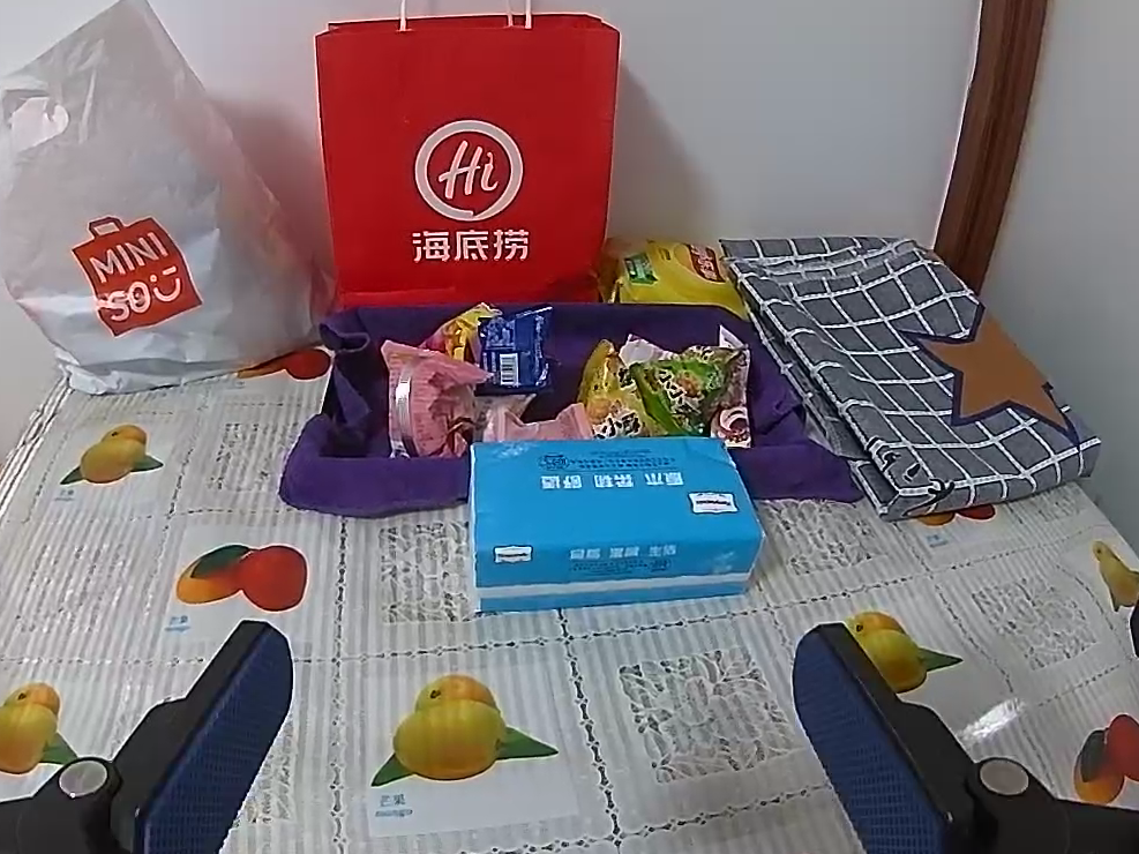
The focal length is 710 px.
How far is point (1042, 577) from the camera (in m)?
0.406
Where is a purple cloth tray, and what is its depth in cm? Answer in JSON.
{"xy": [339, 467], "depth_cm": 42.5}
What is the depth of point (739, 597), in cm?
39.9
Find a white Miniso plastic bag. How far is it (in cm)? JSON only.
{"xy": [128, 223], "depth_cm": 44.5}
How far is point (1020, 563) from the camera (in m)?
0.418
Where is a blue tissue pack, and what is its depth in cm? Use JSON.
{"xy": [570, 521], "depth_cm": 36.4}
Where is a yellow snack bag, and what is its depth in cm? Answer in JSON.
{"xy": [635, 270], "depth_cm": 63.2}
